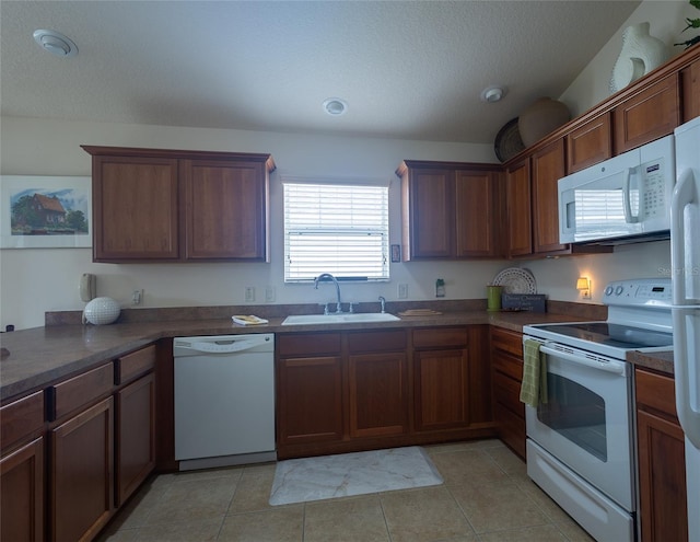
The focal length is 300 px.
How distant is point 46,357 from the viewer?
1.33 m

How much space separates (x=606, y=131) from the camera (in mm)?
1785

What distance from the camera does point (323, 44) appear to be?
2045mm

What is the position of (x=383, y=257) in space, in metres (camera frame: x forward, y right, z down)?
(2.87, 0.32, -0.13)

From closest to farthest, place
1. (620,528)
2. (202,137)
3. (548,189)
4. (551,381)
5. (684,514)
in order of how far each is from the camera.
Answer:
(684,514) < (620,528) < (551,381) < (548,189) < (202,137)

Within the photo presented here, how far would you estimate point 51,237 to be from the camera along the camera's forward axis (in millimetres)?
2395

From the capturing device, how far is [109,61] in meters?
2.06

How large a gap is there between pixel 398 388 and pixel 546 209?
1.73 m

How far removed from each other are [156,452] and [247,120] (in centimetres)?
259

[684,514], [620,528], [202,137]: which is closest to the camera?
[684,514]

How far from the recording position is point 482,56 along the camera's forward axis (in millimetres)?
2205

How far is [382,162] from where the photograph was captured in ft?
9.39

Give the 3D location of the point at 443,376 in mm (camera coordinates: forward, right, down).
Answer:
(2277, 707, 793)

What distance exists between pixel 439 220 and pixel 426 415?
1.58m

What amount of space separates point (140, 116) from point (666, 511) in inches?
154

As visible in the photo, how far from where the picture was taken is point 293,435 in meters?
2.10

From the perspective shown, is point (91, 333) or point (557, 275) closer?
point (91, 333)

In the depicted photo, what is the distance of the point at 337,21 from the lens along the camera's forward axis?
1.92 metres

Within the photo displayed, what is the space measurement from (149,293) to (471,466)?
2782mm

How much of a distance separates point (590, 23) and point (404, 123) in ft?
4.54

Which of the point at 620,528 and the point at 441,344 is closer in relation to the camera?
the point at 620,528

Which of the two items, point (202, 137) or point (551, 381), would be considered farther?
point (202, 137)

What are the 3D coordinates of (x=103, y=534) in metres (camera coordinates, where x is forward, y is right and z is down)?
(1.51, -1.23, 1.32)
